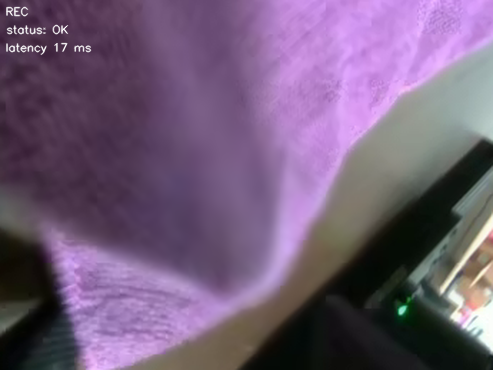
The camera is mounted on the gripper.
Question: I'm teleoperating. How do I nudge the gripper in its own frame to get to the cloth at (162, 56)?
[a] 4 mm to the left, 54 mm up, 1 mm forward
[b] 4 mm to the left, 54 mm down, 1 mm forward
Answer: [a] 4 mm to the left, 54 mm up, 1 mm forward

